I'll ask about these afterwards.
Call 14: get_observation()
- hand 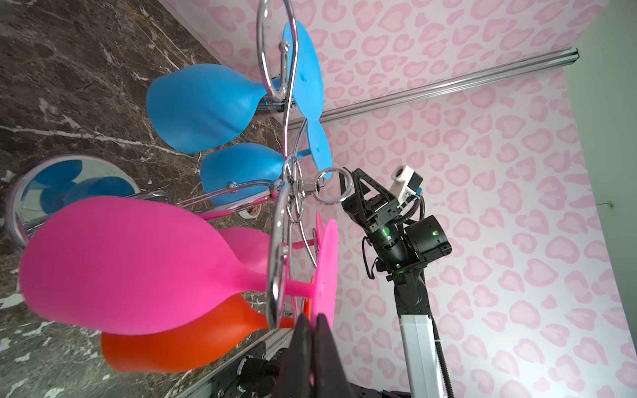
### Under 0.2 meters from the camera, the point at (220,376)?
no

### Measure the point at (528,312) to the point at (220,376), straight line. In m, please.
That's roughly 0.840 meters.

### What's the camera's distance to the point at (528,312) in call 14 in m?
Roughly 0.639 meters.

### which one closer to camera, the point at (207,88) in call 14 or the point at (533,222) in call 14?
That would be the point at (207,88) in call 14.

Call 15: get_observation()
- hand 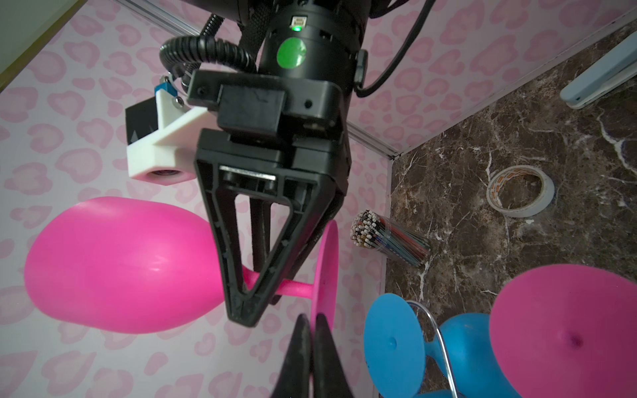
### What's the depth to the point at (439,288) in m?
About 0.498 meters.

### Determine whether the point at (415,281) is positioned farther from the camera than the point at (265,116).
yes

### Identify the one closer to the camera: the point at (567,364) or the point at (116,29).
Closer: the point at (567,364)

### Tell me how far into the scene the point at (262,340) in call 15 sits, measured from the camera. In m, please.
I'd say 0.506 meters.

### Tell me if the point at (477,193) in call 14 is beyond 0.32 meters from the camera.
yes

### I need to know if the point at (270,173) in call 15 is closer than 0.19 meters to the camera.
yes

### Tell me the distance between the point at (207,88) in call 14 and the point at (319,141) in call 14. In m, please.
Roughly 0.136 meters in a straight line.

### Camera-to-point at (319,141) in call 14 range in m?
0.288 meters or so.

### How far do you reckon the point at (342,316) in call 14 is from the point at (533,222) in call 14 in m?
0.659 meters

